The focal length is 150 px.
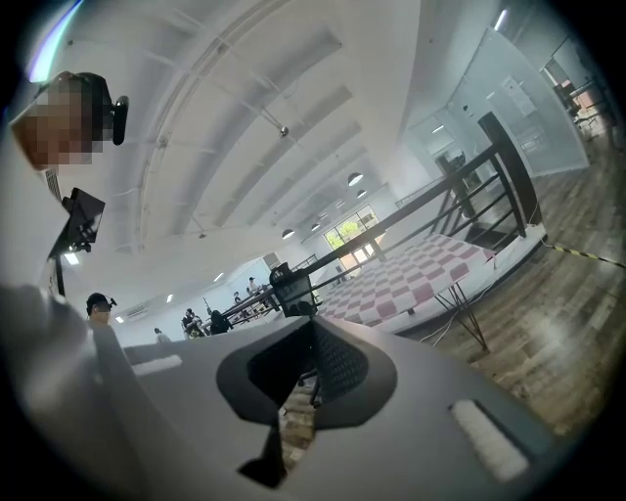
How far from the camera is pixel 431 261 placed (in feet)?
2.203

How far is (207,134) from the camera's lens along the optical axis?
2.084 m

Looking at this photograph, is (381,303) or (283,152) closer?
(381,303)

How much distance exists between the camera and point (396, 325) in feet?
4.226

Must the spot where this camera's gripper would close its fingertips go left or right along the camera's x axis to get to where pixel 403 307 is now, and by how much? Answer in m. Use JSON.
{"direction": "right", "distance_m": 0.439}

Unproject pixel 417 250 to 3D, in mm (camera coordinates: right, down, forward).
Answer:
(741, 33, 929)

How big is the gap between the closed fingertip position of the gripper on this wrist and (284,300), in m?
1.556

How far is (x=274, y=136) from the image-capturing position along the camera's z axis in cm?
308.1

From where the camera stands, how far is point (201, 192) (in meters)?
2.993

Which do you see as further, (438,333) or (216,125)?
(216,125)

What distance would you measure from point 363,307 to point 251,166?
13.723 ft

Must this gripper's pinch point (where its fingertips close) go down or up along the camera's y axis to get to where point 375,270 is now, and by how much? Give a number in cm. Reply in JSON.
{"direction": "down", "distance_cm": 14.3}

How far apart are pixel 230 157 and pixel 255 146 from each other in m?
0.678

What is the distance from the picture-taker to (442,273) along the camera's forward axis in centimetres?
52.5

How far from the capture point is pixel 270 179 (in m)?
4.241

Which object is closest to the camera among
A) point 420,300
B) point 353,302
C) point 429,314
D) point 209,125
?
point 420,300

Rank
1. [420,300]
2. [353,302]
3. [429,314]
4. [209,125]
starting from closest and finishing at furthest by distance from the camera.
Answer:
[420,300] → [353,302] → [429,314] → [209,125]

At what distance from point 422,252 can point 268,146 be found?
13.101 ft

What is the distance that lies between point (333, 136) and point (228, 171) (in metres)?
3.196

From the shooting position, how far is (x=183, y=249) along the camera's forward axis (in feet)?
12.377

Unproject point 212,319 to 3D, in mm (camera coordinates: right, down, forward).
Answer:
(-1893, 1380, 2310)

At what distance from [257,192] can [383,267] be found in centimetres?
446.1

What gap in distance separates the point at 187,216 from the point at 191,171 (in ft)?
4.846

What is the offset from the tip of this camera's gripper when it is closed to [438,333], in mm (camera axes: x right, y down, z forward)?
(1100, 704, 841)

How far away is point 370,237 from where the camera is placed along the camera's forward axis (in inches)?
51.03

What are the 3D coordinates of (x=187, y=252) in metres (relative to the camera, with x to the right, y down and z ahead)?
(-4.002, 0.210, 3.872)

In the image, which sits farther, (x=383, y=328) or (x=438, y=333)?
(x=383, y=328)
